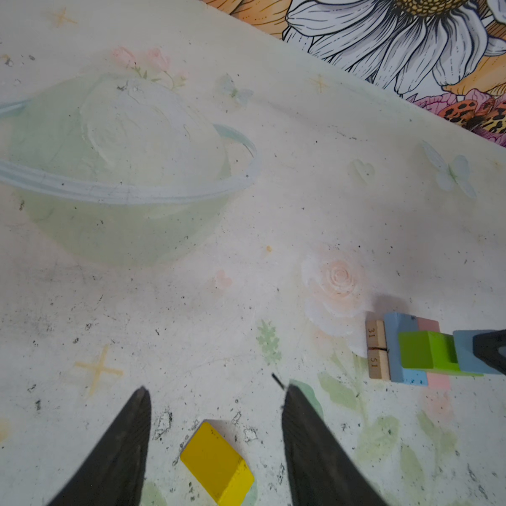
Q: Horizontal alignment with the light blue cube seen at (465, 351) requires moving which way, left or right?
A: right
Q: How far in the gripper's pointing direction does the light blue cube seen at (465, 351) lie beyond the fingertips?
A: 10.2 cm
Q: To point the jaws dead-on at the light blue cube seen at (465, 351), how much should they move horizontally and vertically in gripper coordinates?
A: right: 19.8 cm and down: 8.5 cm
